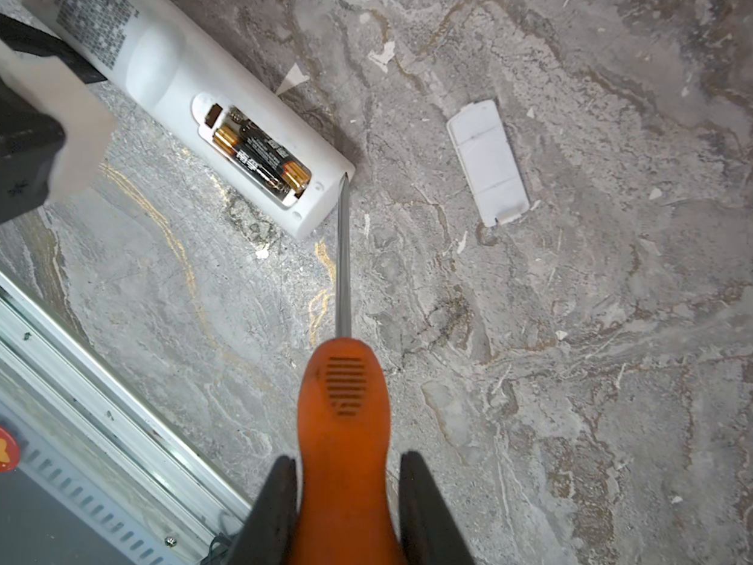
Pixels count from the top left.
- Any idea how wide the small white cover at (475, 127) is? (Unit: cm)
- Around 2.5 centimetres, I'd say.
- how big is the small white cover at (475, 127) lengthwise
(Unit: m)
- Best guess, 0.062 metres.
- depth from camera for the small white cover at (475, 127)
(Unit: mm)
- 206 millimetres.
